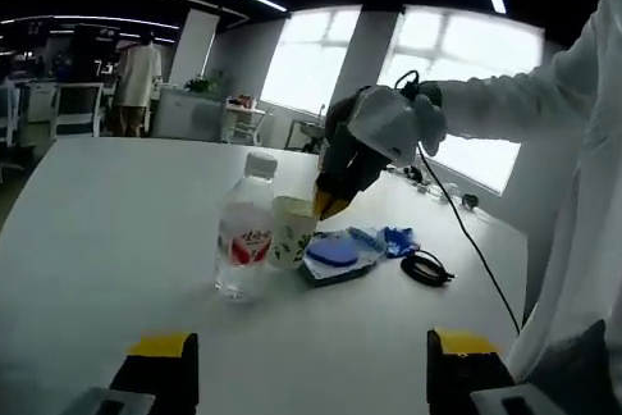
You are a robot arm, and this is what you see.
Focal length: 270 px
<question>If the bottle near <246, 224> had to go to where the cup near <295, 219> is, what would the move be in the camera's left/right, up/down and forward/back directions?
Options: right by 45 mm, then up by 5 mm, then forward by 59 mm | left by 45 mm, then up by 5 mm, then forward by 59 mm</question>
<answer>right by 45 mm, then up by 5 mm, then forward by 59 mm</answer>
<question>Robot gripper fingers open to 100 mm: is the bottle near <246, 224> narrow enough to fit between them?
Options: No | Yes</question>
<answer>Yes</answer>
